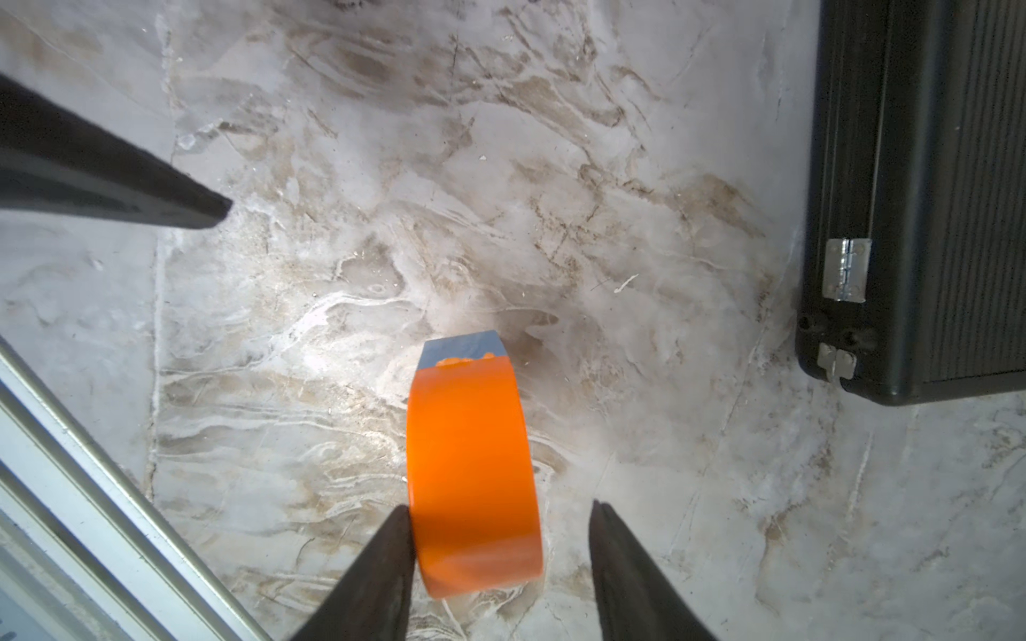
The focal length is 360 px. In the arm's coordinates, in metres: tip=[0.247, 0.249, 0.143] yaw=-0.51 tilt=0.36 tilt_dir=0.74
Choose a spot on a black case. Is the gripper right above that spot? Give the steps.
Black case: pixel (917, 183)
Where the gripper would land: (507, 523)
Error right in the image ≈ 0.202 m
Error up in the image ≈ 0.100 m
Image right, in the arm's axes = (cos(yaw), sin(yaw)) = (cos(-0.51), sin(-0.51)) = (0.873, -0.488)
Image up, in the arm's axes = (-sin(yaw), cos(yaw)) = (0.488, 0.873)
Move = error right * image right + error up * image up = 0.202 * (0.873, -0.488) + 0.100 * (0.488, 0.873) = (0.225, -0.011) m
New position = tip + move = (0.247, 0.249) + (0.225, -0.011) = (0.472, 0.238) m
Length of the move = sqrt(0.225^2 + (-0.011)^2) = 0.225 m
Lined up (within 0.02 m)? 0.225 >= 0.02, so no
